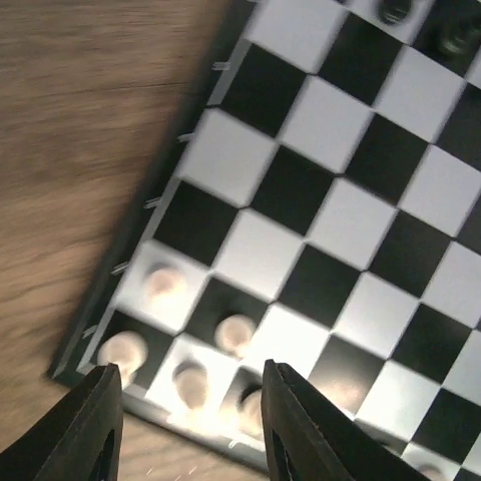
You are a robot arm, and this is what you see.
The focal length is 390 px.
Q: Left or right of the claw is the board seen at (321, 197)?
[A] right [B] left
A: A
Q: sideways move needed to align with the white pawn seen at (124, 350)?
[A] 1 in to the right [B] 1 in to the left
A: B
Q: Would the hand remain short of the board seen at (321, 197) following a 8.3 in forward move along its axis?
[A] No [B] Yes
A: A
